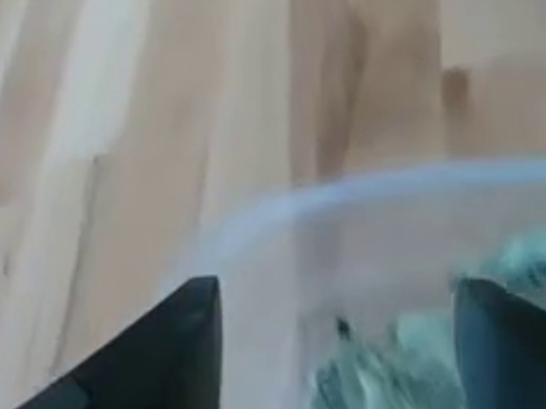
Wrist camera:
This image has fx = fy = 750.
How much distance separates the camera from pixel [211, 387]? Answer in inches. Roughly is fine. 4 inches
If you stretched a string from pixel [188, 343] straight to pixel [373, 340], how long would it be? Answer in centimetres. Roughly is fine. 13 centimetres
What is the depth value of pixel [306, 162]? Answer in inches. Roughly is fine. 10 inches
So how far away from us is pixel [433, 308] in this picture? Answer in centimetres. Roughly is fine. 20 centimetres
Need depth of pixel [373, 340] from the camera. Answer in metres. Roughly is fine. 0.20 metres
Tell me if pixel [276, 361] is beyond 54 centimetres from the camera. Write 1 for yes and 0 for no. 0
